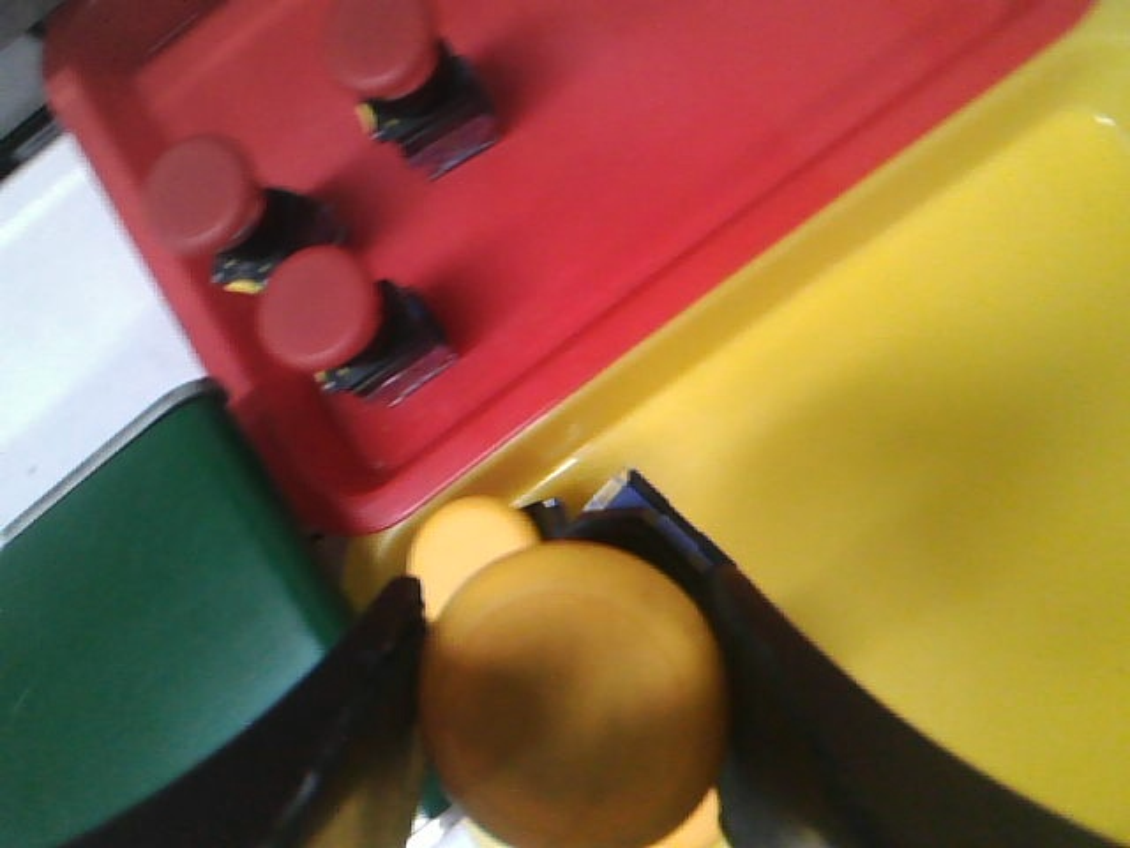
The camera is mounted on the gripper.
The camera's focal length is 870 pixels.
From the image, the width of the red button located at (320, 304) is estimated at 4 centimeters.
